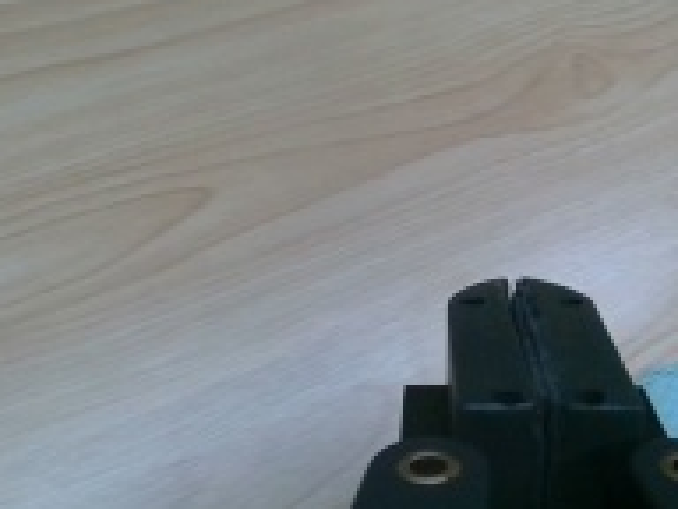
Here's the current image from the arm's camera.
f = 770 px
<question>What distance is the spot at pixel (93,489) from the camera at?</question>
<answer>15.2 centimetres</answer>
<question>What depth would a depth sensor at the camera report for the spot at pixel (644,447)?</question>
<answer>7.4 centimetres</answer>
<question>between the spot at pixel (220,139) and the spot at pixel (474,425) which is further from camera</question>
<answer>the spot at pixel (220,139)</answer>
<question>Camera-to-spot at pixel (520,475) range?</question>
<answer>7.8 centimetres</answer>
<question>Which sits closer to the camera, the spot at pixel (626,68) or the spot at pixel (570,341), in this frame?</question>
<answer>the spot at pixel (570,341)</answer>
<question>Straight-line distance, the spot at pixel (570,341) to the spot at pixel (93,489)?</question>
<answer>10.3 centimetres</answer>
